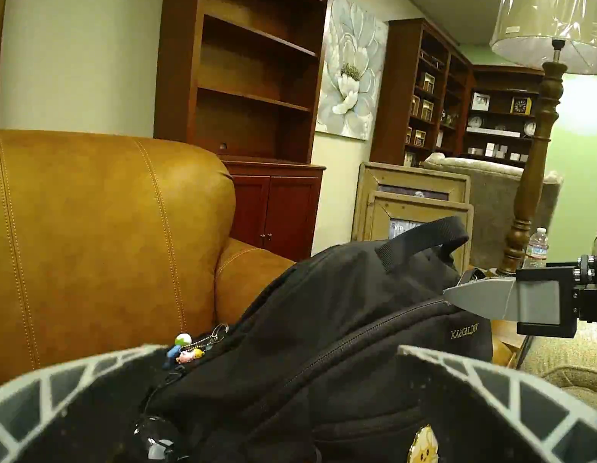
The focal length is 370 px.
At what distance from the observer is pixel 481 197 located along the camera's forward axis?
1989 mm

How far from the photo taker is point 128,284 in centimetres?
67.2

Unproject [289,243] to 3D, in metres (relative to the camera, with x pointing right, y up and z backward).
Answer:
(-0.045, -0.067, -2.185)

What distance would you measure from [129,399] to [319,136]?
2839mm

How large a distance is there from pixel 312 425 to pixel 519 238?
1.013 m

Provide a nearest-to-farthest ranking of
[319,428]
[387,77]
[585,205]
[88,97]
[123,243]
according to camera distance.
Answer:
[319,428] → [123,243] → [88,97] → [387,77] → [585,205]

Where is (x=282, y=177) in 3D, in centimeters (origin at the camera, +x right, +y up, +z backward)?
(-8.0, 29.3, -199.8)

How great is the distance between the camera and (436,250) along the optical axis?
0.322 meters

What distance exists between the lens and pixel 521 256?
1038 millimetres

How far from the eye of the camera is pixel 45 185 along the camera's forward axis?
1.987 feet

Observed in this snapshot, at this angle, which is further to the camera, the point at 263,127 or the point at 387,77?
the point at 387,77

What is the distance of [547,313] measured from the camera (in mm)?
208

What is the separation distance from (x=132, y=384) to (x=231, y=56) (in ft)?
7.279

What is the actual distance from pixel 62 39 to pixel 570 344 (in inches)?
77.10

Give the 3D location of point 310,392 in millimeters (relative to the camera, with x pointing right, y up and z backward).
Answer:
(9, -108, -243)

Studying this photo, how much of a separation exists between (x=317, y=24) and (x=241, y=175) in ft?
3.617

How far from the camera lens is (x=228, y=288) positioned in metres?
0.843

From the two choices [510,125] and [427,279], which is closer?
[427,279]

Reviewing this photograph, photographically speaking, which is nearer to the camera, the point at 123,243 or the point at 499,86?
the point at 123,243

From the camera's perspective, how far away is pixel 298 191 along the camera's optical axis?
2137mm

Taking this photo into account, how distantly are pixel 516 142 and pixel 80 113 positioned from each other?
4242 mm

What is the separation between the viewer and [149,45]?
169.1cm

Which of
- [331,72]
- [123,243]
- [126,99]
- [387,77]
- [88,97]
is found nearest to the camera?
[123,243]
